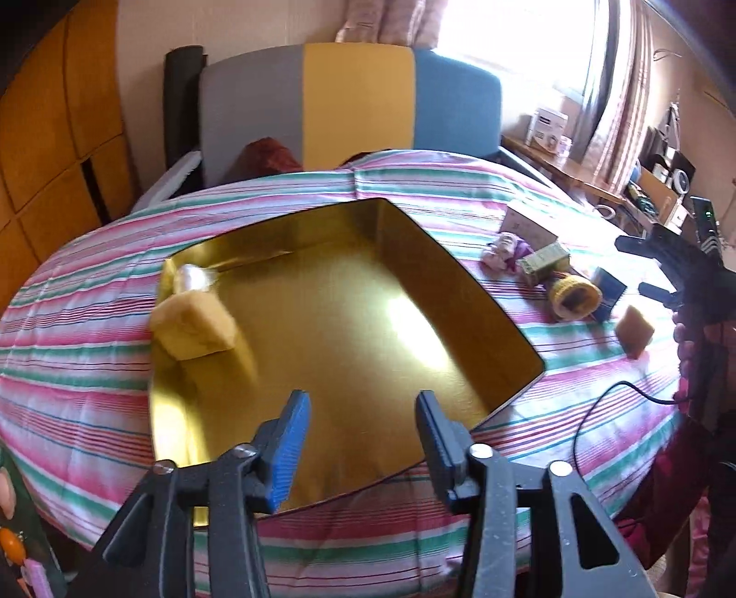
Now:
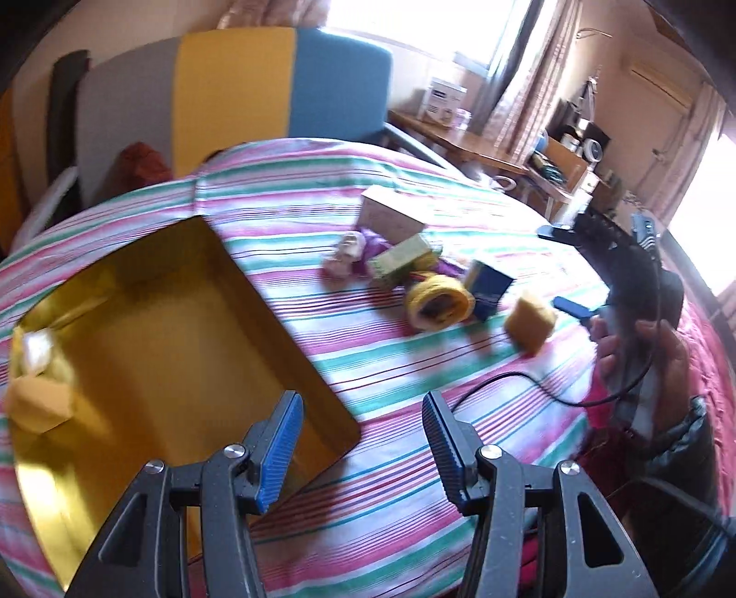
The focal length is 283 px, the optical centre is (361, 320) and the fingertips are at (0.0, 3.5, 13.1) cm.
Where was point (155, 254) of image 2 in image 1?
[321, 225]
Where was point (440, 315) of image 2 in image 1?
[577, 306]
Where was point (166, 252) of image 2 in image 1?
[332, 226]
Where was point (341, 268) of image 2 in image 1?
[499, 261]
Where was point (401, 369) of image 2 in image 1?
[546, 346]
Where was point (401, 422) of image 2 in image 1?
[548, 386]
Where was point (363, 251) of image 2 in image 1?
[514, 251]
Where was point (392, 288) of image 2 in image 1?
[535, 285]
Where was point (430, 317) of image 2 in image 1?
[568, 308]
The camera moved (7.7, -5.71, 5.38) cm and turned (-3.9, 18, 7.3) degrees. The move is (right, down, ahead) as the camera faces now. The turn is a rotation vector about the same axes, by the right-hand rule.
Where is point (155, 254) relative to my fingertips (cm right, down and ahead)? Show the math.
Match in image 1: (321, 225)
Lens distortion: too large to triangulate
Depth by eye ≈ 23.9 cm
Right of the camera ≈ -22.1 cm
Down from the camera ≈ -7.2 cm
From the fingertips = (right, down, depth) - fingertips = (-22.1, -7.2, 23.9) - (0.0, 3.5, 13.1) = (-22.1, -10.7, 10.8) cm
Between the fingers? no
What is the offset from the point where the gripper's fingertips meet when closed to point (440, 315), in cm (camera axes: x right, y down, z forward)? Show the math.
Match in image 1: (577, 306)
Lens distortion: too large to triangulate
Depth by eye ≈ 26.5 cm
Right of the camera ≈ 7.6 cm
Down from the camera ≈ -0.5 cm
From the fingertips = (right, down, depth) - fingertips = (7.6, -0.5, 26.5) - (0.0, 3.5, 13.1) = (7.6, -4.0, 13.4) cm
Between the fingers? no
